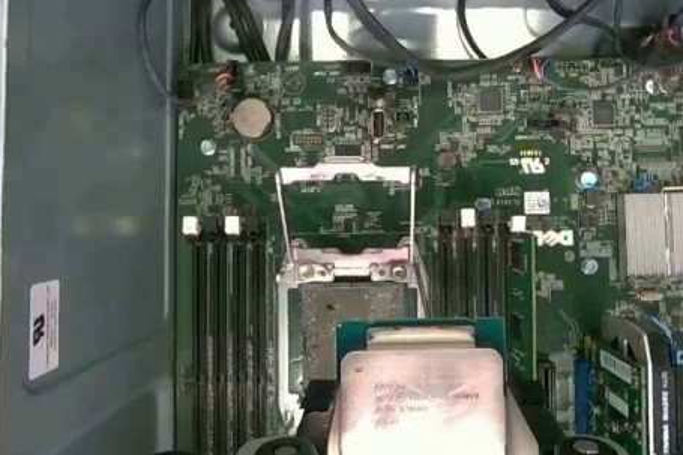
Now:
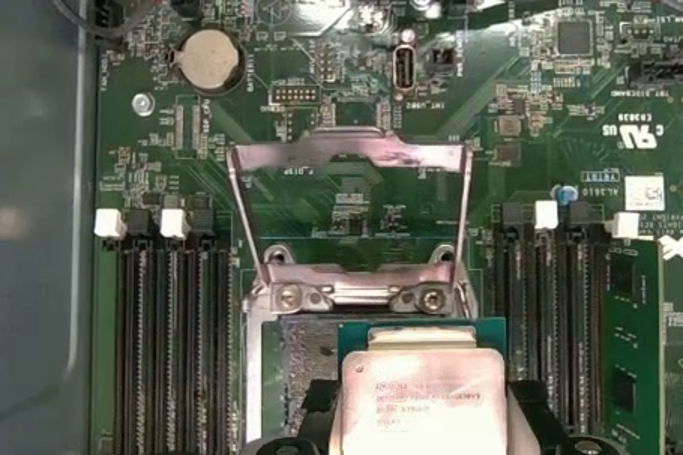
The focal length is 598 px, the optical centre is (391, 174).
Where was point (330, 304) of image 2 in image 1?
[332, 276]
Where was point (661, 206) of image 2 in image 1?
[547, 211]
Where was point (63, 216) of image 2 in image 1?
[158, 221]
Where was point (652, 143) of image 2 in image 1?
[541, 169]
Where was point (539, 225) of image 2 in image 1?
[464, 224]
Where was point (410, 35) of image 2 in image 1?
[382, 102]
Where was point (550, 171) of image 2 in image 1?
[475, 189]
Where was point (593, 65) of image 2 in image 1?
[503, 118]
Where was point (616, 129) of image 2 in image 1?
[518, 161]
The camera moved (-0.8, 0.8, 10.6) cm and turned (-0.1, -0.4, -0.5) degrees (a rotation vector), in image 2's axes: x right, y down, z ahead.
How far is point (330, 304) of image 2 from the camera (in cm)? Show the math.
In image 1: (332, 276)
Lens distortion: small
Corrected for the turn = (332, 276) rotated by (0.1, 0.4, 0.5) degrees = (335, 274)
Parallax in y = 274 - 304 = -30 px
Pixels from centre = 274 - 174 = 100 px
Depth = (focal length × move down - pixels from centre × move ahead) / parallax = (598 × 0.8 - 100 × 10.6) / (-30) = (478.4 - 1060) / (-30) = -581.6 / (-30) = 19.4 cm
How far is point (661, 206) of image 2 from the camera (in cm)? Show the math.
In image 1: (547, 211)
Lens distortion: small
Corrected for the turn = (547, 211) rotated by (0.1, 0.4, 0.5) degrees = (551, 211)
Parallax in x = 551 - 661 = -110 px
Pixels from centre = 551 - 391 = 160 px
Depth = (focal length × move right - pixels from centre × move ahead) / parallax = (598 × (-0.8) - 160 × 10.6) / (-110) = (-478.4 - 1696) / (-110) = -2174.4 / (-110) = 19.8 cm
